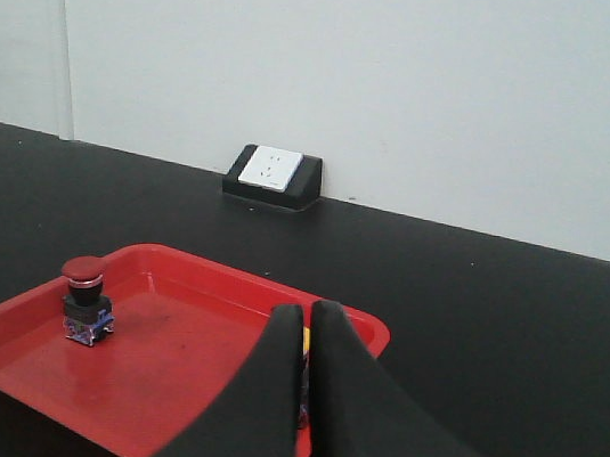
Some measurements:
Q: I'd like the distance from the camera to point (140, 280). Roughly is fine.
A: 66 cm
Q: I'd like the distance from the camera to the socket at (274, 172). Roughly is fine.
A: 95 cm
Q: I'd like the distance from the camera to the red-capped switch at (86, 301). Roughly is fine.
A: 52 cm
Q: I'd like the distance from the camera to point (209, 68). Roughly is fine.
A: 101 cm
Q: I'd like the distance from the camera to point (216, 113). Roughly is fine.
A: 103 cm
